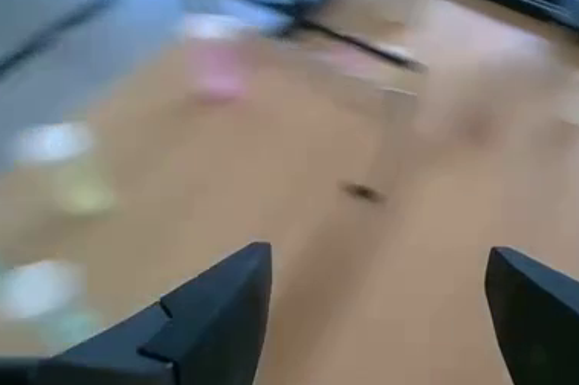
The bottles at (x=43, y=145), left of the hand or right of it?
Left.

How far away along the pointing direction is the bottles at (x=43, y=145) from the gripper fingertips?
17.9 centimetres.

